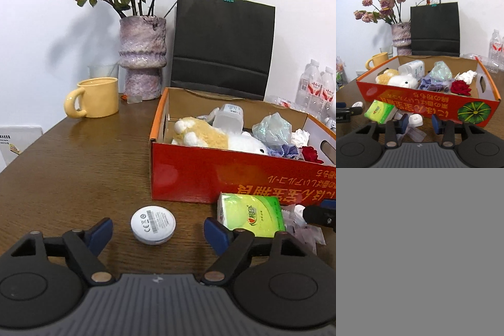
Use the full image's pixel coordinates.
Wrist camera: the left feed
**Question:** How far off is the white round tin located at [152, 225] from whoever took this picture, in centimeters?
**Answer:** 16.7 centimeters

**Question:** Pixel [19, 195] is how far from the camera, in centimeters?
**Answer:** 18.9 centimeters

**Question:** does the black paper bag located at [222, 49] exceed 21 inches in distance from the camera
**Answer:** no

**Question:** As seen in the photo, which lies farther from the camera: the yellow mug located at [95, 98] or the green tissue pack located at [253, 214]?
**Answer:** the yellow mug

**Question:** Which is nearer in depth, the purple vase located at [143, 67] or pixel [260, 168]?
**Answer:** pixel [260, 168]

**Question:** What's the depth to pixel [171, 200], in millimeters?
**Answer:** 204 millimeters

